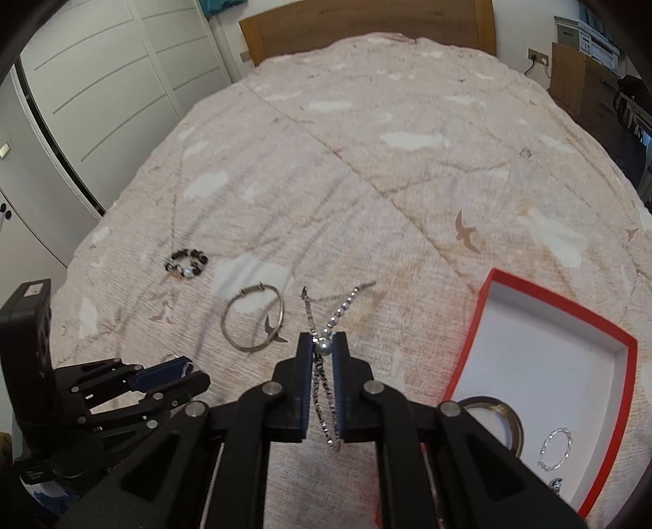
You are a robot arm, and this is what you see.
Comparing pixel (482, 234) with pixel (438, 343), the object at greater depth is pixel (482, 234).
The estimated depth of the red box at (485, 326) from the camera is 17.6 cm.
Along the camera's viewing axis, pixel (441, 178) is 28.3 cm out.
Relative to the camera, pixel (220, 269) sits at a depth of 27.3 cm.
In this photo, of pixel (516, 396) and pixel (126, 265), the more distant one is pixel (126, 265).
Pixel (336, 291) lies at roughly 22.4 cm from the camera.
The distance separating pixel (441, 178) and pixel (336, 291) is roughly 20.8 cm.
